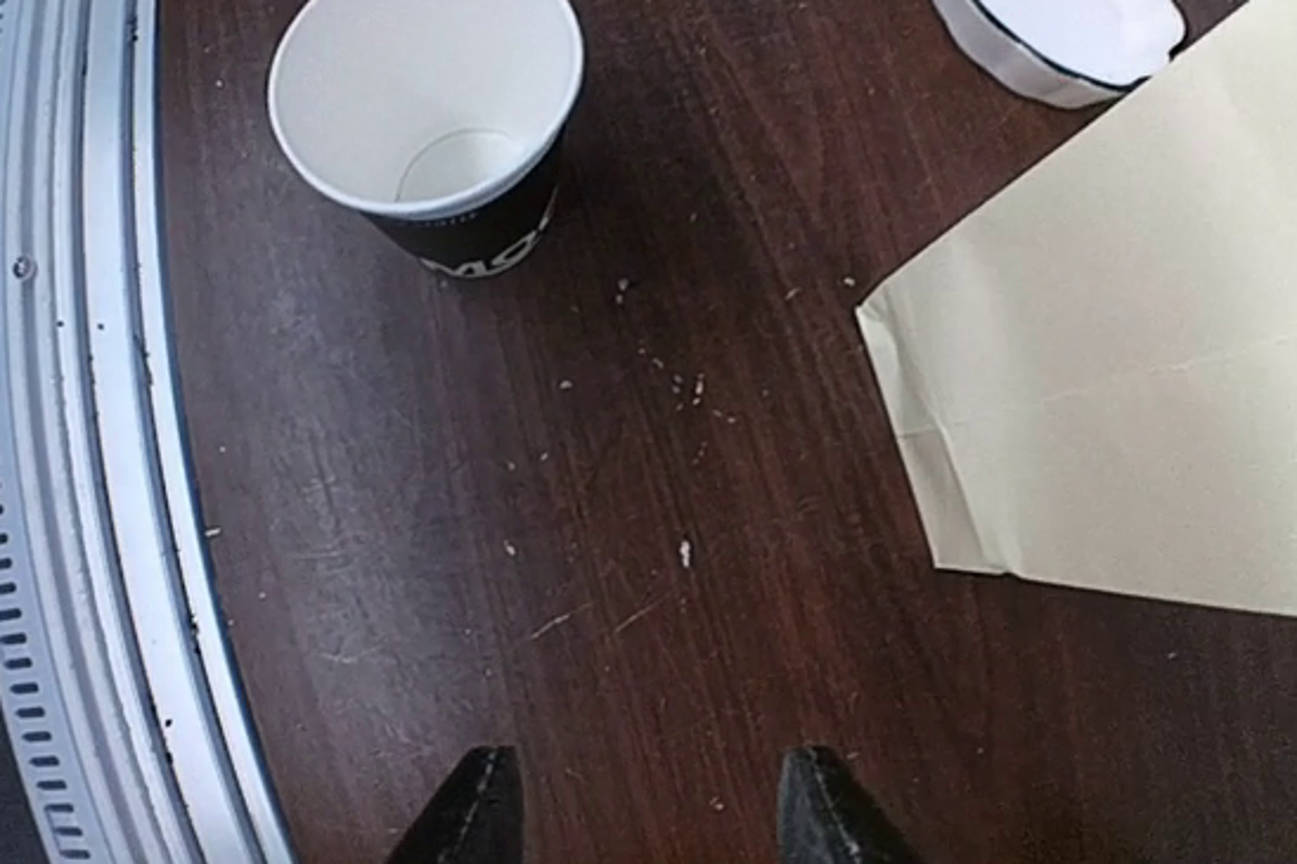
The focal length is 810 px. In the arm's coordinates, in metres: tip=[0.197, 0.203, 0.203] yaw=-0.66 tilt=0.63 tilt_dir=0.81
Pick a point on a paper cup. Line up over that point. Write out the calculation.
Paper cup: at (427, 72)
Going straight down, the gripper lands at: (609, 627)
Gap right in the image ≈ -0.064 m
Gap up in the image ≈ 0.192 m
Image right, in the arm's axes = (cos(yaw), sin(yaw)) = (cos(-0.66), sin(-0.66)) = (0.790, -0.613)
Image up, in the arm's axes = (-sin(yaw), cos(yaw)) = (0.613, 0.790)
Move = gap right × image right + gap up × image up = -0.064 × (0.790, -0.613) + 0.192 × (0.613, 0.790) = (0.067, 0.191) m
Target = tip + move = (0.197, 0.203) + (0.067, 0.191) = (0.264, 0.394) m
Distance to move = √(0.067² + 0.191²) = 0.202 m
Lined up to begin with (within 0.02 m)? 0.202 ≥ 0.02, so no
